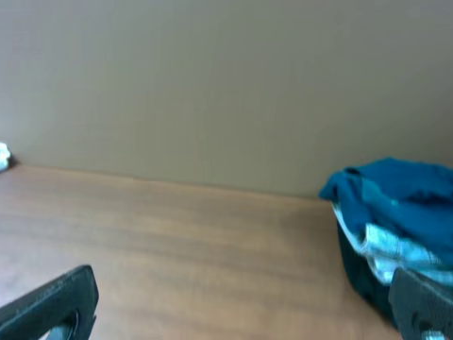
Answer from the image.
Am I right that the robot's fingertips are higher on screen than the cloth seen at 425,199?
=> No.
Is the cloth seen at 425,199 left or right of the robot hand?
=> That's right.
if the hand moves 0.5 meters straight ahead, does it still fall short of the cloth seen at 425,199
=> No
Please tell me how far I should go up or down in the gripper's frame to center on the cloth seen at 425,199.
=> Move the gripper 0.139 meters down.
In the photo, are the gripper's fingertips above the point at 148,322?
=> Yes.
